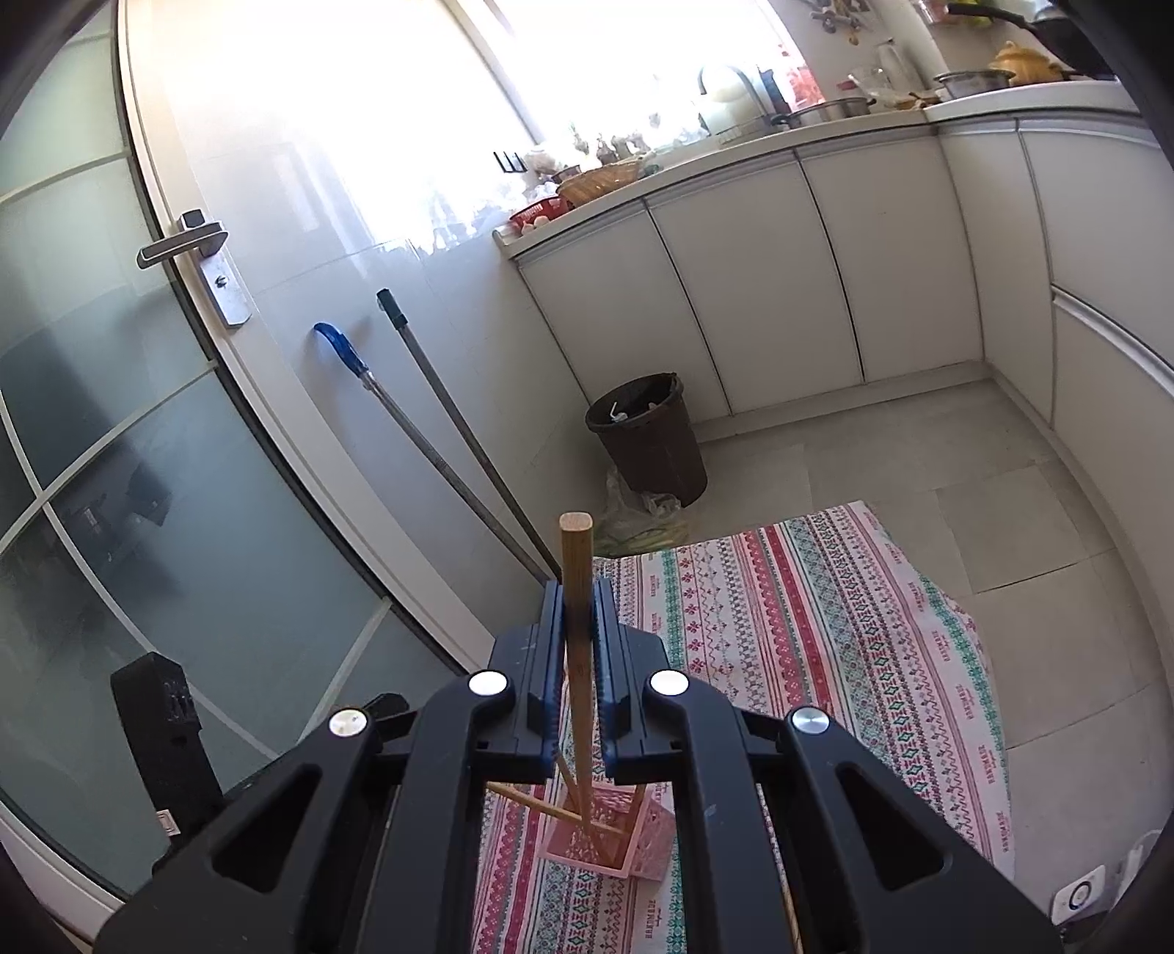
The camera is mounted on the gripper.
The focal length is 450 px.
Estimate the width of the dark trash bin at pixel <654, 448>: is it above 9.7 centimetres? (Y/N) Answer: Y.
Moving the dark trash bin at pixel <654, 448> so it sits at the pink lattice holder at pixel <650, 846>: farther from the camera, or closer to the camera? Answer: Closer.
To reach the pink lattice holder at pixel <650, 846> in this image, which way should the dark trash bin at pixel <654, 448> go vertically? Answer: Down.
